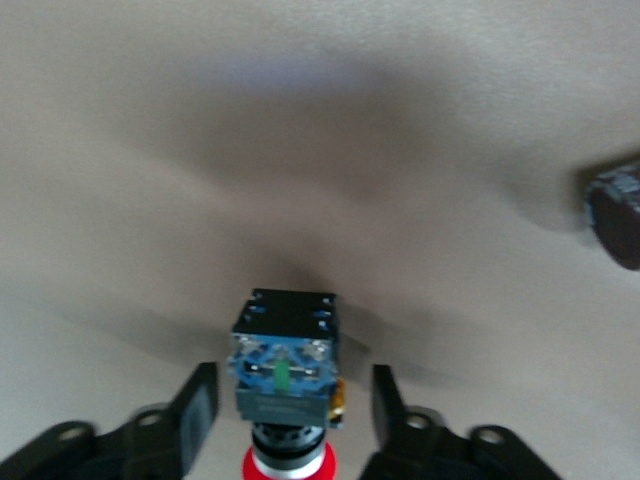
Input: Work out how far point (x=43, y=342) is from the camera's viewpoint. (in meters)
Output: 0.169 m
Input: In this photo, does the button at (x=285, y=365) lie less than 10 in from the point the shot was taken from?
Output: yes
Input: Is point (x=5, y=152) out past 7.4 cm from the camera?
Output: yes
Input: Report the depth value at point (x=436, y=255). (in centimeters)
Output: 13.6 cm
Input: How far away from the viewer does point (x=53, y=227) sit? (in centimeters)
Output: 14.4 cm
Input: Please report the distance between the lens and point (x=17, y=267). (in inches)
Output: 6.0 in
